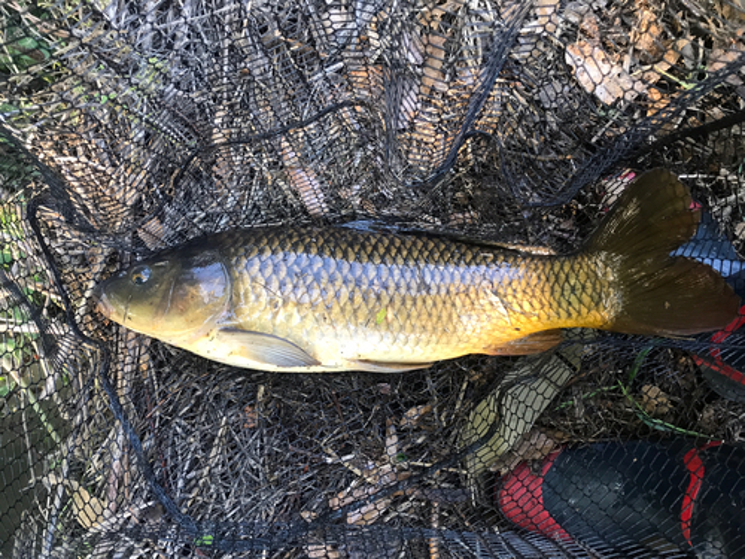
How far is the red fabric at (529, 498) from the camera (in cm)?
45.8
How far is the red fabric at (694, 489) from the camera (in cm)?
42.7
